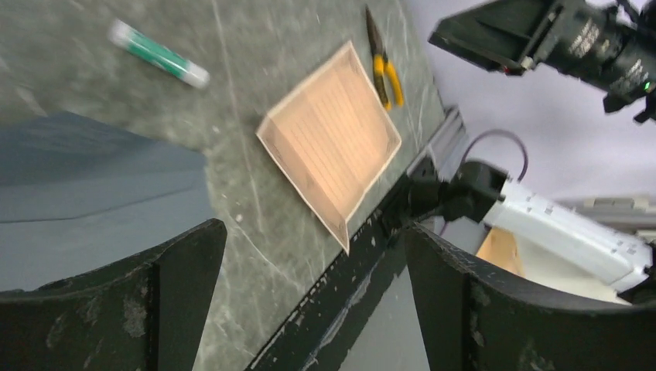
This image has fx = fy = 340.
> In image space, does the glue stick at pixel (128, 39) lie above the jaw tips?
Yes.
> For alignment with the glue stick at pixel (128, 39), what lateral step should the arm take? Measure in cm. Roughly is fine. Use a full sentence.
The left-right offset of the glue stick at pixel (128, 39) with respect to the end effector is 16cm to the left.
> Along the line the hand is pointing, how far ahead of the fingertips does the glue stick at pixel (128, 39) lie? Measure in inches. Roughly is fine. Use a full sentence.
Depth-wise, along the approach, the glue stick at pixel (128, 39) lies in front of the fingers by 7in.
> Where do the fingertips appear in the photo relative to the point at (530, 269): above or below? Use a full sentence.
In the photo, the fingertips are above the point at (530, 269).
